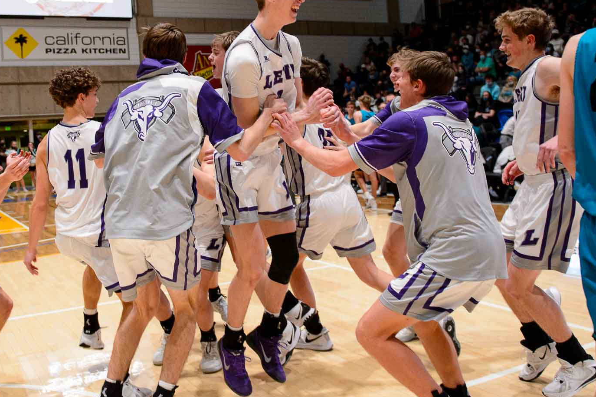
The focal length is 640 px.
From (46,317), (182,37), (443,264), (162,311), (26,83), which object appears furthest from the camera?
(26,83)

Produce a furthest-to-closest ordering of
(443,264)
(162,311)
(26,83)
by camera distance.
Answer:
(26,83) → (162,311) → (443,264)

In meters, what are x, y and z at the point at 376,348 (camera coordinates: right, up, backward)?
(0.34, -0.65, -2.87)

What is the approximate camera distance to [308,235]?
4265mm

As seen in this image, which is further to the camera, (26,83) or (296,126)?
(26,83)

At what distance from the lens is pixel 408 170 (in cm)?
288

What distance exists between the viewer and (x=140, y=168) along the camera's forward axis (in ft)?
9.78

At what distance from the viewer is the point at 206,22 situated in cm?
2072

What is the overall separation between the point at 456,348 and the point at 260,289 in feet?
4.55

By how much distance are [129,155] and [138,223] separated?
338 mm

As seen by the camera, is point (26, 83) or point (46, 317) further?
point (26, 83)

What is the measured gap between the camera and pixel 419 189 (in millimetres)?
2859

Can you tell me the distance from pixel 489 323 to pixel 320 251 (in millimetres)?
1648

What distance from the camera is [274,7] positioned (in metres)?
3.60

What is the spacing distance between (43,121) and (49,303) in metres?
14.6

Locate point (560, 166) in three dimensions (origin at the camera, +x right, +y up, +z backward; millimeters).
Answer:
(1448, 180, -3607)

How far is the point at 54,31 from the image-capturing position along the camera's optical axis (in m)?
18.7

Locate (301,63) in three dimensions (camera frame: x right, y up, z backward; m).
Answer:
(0.03, 0.94, -4.48)

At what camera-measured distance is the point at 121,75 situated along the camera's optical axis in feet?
64.9

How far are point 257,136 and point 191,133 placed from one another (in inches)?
12.9

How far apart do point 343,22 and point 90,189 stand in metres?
20.2

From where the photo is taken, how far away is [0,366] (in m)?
4.57
